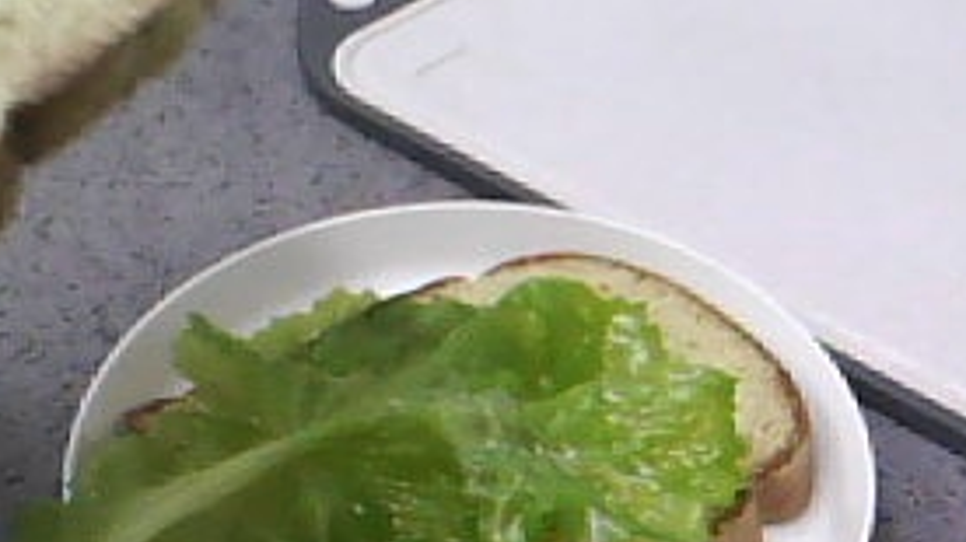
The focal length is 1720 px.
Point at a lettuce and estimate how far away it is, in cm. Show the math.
Position in the image: (439, 459)
Opposite edges: (73, 491), (740, 436)
Span in pixels = sqrt((740 - 73)^2 + (491 - 436)^2) = 669 px
Physical span: about 14.2 cm
Depth = focal length * physical span / span in pixels = 1720 * 14.2 / 669 = 36.5 cm
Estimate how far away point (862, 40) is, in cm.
58.7
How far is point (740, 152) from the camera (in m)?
0.528
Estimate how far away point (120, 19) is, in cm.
27.6
